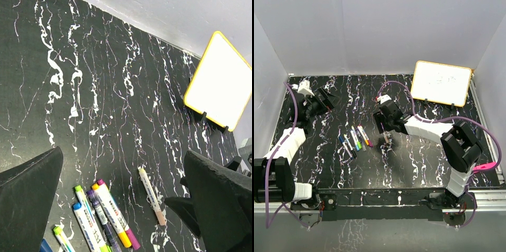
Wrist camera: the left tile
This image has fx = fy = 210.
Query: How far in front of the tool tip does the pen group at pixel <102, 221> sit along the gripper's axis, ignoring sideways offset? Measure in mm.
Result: 14 millimeters.
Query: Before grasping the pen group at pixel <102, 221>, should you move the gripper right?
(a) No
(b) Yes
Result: a
